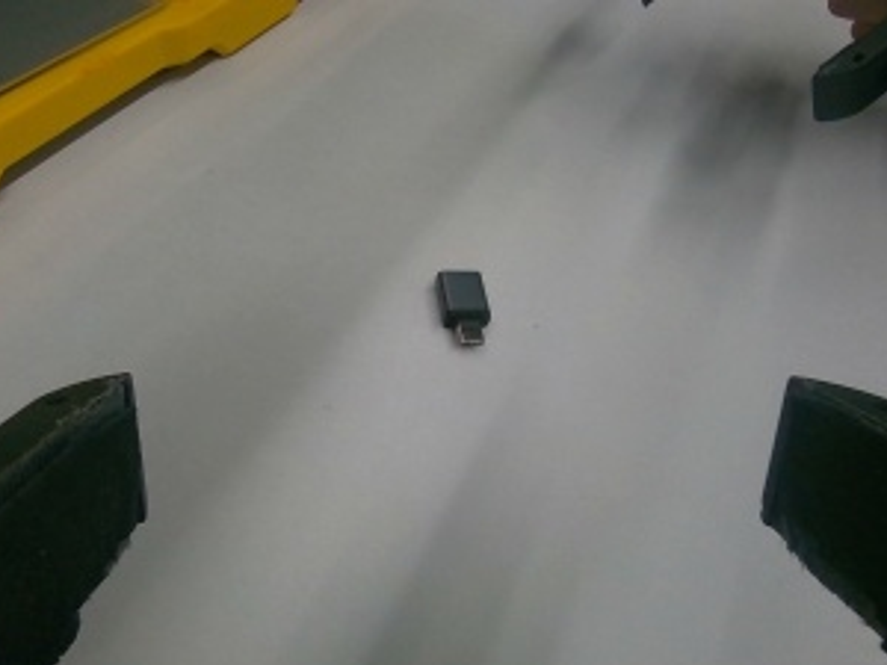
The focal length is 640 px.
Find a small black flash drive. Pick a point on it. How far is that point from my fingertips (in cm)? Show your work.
Where the fingertips would meet: pixel (451, 397), depth ≈ 11.4 cm
Small black flash drive: pixel (459, 285), depth ≈ 20.5 cm
Ahead = object depth - fingertip depth = 20.5 - 11.4 = 9.1 cm
Right of the fingertips ≈ 1.0 cm
Down from the fingertips ≈ -3.0 cm
Total distance = sqrt(ahead^2 + right^2 + down^2) = sqrt(9.1^2 + 1.0^2 + (-3.0)^2) = 9.6 cm
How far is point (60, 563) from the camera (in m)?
0.070
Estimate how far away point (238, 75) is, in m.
0.269
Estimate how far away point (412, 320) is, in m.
0.204
